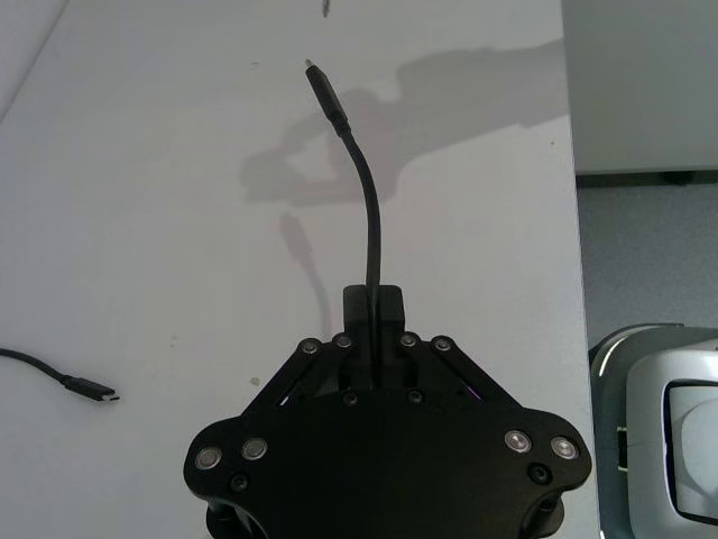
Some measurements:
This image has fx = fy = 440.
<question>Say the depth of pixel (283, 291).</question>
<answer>26.2 centimetres or so.</answer>
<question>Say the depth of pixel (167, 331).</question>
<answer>25.7 centimetres or so.</answer>
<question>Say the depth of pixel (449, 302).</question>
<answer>25.3 centimetres or so.</answer>
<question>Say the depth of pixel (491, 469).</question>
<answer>9.7 centimetres or so.</answer>
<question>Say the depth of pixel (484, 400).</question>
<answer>13.6 centimetres or so.</answer>
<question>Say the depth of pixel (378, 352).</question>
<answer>15.5 centimetres or so.</answer>
